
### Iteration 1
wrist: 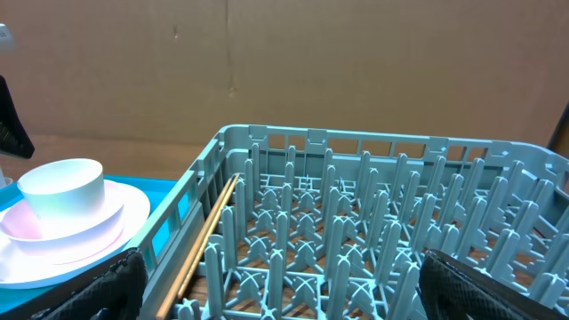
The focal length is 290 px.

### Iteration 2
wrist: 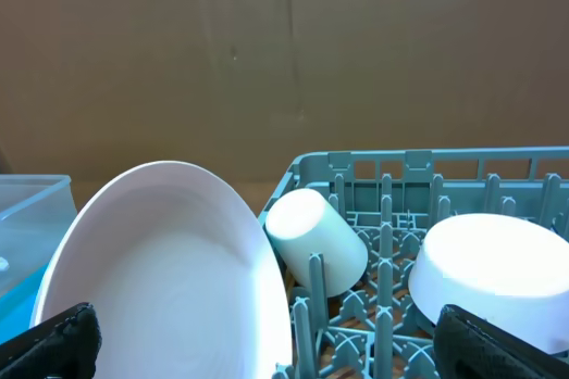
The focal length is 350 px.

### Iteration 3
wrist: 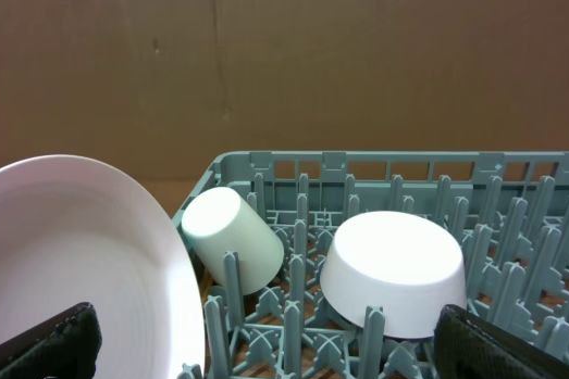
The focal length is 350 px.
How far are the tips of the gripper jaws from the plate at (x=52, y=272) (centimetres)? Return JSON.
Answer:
{"estimate_cm": 14.5}
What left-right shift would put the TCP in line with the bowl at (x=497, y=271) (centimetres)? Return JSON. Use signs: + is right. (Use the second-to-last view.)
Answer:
{"right_cm": 15.5}
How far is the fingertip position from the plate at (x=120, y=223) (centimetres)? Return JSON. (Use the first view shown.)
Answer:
{"estimate_cm": 31.0}
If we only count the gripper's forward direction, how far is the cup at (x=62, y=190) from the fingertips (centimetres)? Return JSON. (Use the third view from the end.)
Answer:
{"estimate_cm": 17.5}
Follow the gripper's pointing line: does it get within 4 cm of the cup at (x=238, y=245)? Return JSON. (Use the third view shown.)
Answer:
{"estimate": false}
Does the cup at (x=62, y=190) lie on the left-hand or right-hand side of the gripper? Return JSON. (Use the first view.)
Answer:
{"estimate": "left"}
